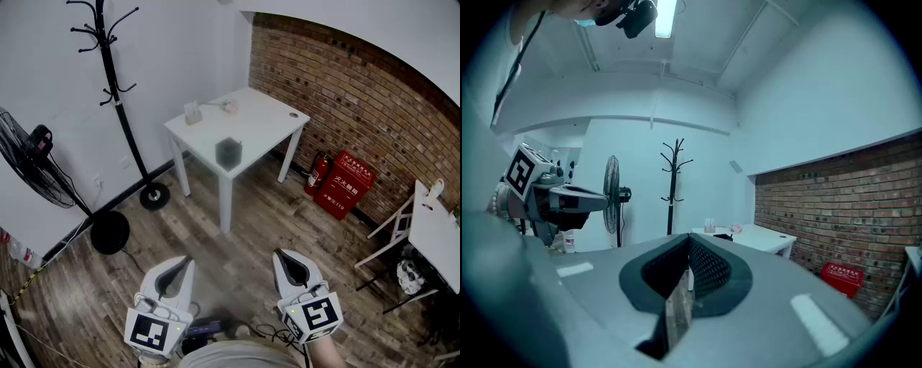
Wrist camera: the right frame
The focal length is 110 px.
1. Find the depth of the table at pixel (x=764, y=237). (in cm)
The distance from the camera to the table at pixel (x=764, y=237) is 75.2 cm.
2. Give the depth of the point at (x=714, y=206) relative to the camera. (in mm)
The range from the camera to the point at (x=714, y=206) is 1426 mm.
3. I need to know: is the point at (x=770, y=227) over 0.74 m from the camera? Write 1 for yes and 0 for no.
1
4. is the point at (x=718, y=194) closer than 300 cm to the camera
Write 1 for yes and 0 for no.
1
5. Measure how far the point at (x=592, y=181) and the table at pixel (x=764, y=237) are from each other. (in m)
The table at pixel (x=764, y=237) lies at a distance from the point at (x=592, y=181) of about 2.005 m.
